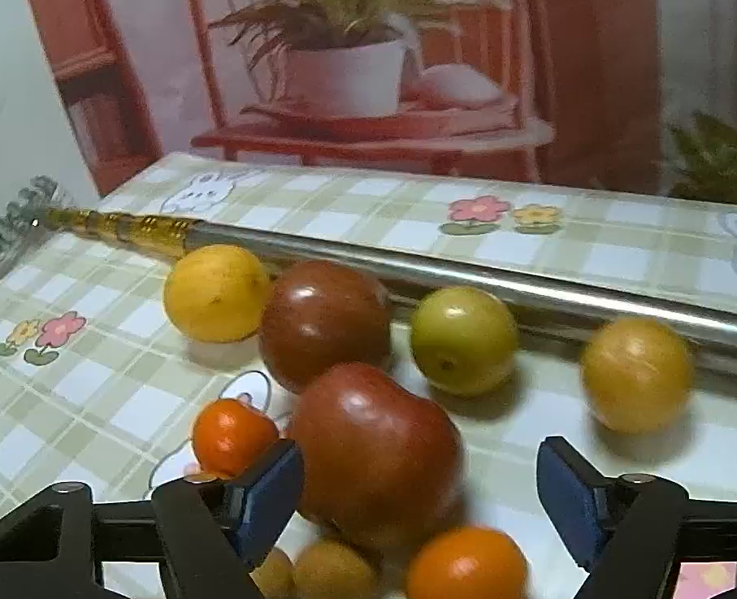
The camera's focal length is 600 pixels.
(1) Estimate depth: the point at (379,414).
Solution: 19.6 centimeters
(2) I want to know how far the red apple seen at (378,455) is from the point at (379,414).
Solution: 1.4 centimeters
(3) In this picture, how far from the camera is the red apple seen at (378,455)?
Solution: 19.1 centimeters
